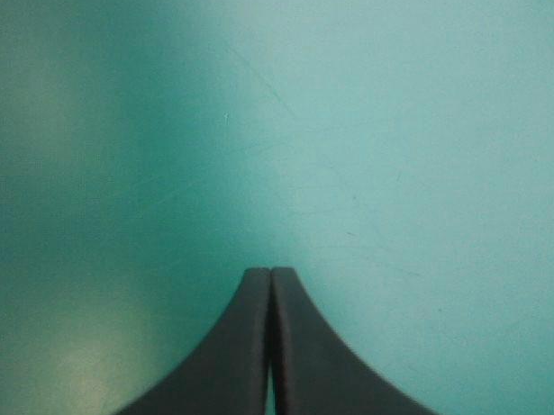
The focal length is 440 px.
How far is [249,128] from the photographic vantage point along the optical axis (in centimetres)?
29.5

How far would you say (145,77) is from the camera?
0.301m

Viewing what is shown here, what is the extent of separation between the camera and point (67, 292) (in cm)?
28.1

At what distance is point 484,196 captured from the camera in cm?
28.8

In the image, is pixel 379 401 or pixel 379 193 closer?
pixel 379 401

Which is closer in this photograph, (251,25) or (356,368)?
(356,368)

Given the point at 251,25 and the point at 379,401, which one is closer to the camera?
the point at 379,401

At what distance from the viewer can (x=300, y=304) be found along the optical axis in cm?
9.6

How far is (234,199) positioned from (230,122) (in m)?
0.052

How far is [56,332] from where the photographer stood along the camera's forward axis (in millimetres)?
278

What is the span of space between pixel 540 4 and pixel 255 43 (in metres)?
0.198

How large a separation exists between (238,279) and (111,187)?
103 mm

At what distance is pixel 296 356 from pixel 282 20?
277 millimetres

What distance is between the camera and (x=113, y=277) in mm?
282

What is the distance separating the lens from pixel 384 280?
0.281 metres

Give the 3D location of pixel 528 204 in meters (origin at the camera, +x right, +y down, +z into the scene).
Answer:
(0.158, -0.002, 0.287)

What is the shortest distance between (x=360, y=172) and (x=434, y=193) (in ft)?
0.159

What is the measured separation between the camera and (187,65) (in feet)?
0.990

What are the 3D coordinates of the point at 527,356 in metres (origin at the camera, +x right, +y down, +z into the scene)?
(0.148, 0.088, 0.274)

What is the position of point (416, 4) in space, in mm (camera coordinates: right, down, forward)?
(97, -142, 307)

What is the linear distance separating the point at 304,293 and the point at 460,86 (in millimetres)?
251
